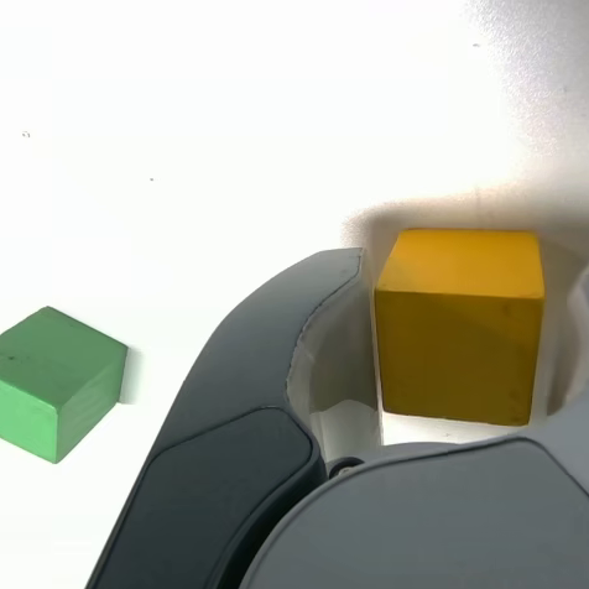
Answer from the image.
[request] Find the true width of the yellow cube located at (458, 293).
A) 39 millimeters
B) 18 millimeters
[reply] A)
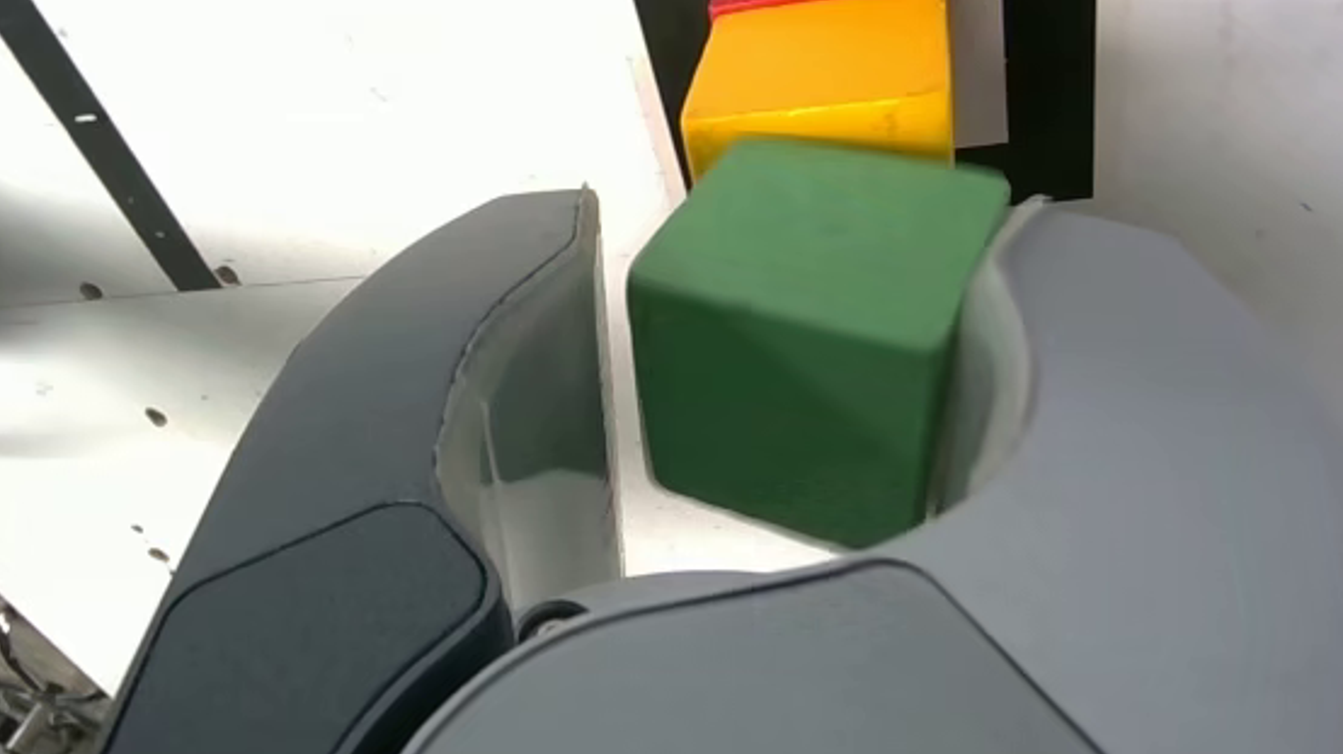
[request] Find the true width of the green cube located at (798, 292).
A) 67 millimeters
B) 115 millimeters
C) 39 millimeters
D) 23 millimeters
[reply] C)
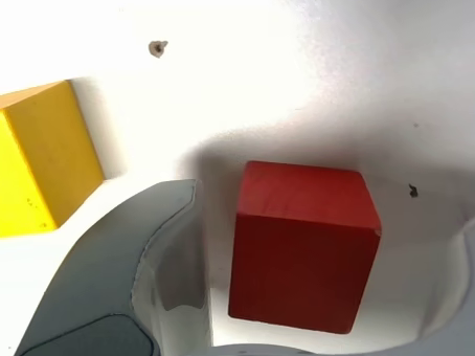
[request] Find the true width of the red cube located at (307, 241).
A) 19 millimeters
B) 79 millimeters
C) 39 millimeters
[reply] C)
